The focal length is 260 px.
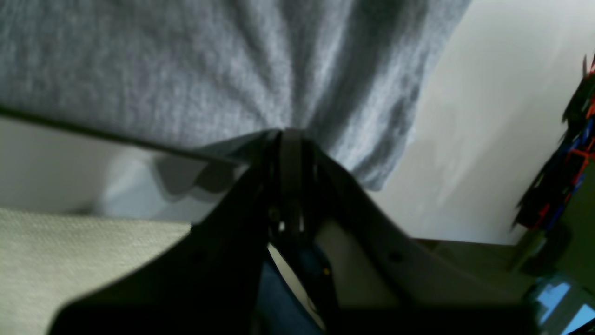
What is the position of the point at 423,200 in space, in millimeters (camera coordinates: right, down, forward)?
(115, 30, 235)

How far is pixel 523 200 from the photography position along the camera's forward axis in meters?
0.459

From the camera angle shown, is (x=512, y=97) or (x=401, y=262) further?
(x=512, y=97)

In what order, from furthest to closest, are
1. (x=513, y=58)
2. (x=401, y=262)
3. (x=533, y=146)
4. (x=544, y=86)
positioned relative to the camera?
(x=533, y=146), (x=544, y=86), (x=513, y=58), (x=401, y=262)

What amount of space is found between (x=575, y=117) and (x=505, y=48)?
317mm

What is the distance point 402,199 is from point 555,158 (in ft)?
1.361

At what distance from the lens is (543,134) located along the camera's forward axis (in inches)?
13.26

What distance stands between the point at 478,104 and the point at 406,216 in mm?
109

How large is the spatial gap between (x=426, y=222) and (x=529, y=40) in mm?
178

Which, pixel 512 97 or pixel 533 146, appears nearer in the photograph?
pixel 512 97

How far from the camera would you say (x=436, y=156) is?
0.672ft

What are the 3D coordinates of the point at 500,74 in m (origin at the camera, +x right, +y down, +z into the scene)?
(0.156, -0.072, 0.195)

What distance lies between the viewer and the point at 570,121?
1.222 feet

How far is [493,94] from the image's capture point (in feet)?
0.673

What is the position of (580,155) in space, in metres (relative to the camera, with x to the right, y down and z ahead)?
(0.464, -0.020, 0.411)

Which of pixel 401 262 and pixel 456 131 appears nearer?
pixel 401 262

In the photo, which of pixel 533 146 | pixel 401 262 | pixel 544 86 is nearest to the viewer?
pixel 401 262

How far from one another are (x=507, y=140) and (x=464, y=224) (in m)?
0.126

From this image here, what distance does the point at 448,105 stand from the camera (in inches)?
6.95

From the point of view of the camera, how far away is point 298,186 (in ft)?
0.318

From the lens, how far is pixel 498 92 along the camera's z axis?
20.8 centimetres

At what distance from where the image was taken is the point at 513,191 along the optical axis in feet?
1.289

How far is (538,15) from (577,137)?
14.43 inches
